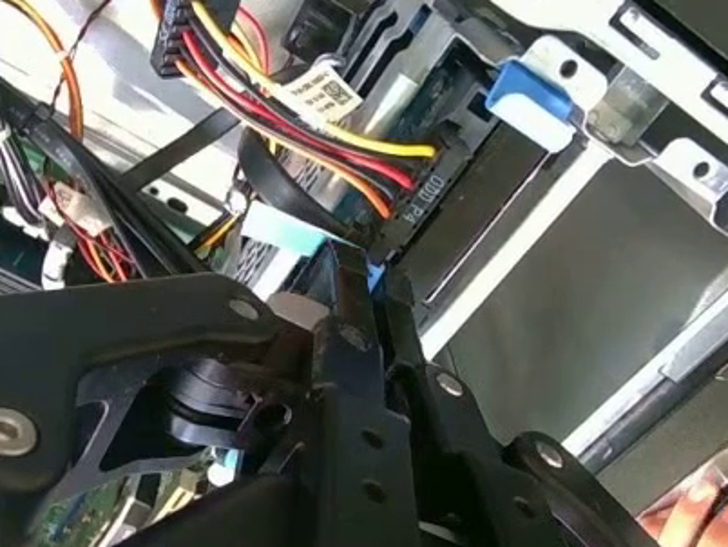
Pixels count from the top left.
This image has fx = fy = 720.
Input: distance camera the spot at (95, 383)
[mm] Digits only.
Output: 85
Input: Which is closest to the camera between the spot at (718, 522) and the spot at (276, 198)?
Output: spot at (276, 198)
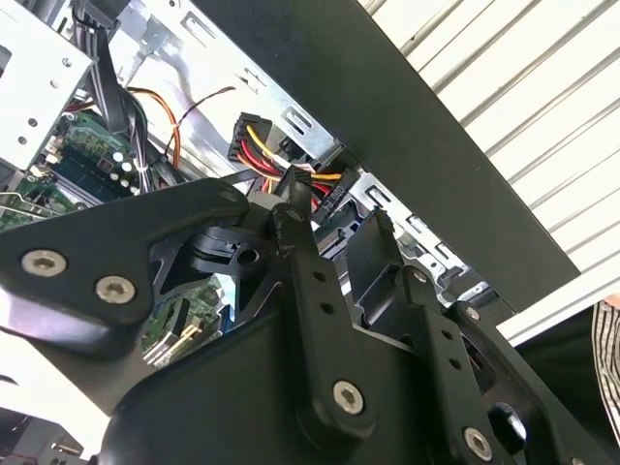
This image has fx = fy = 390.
Input: distance camera the spot at (593, 421)
[mm] Digits only.
Output: 714
Input: Which is closest to the camera between the spot at (466, 376) and the spot at (618, 138)?
Output: spot at (466, 376)
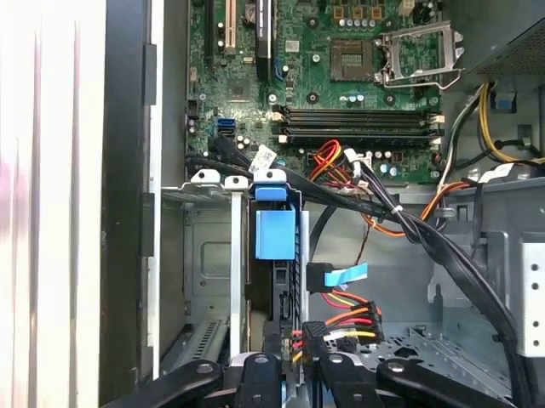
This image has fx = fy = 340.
Input: distance camera the spot at (115, 127)
[mm] Digits only.
Output: 163
Input: Which is closest to the camera between the spot at (361, 36) and the spot at (406, 354)?
Output: spot at (406, 354)
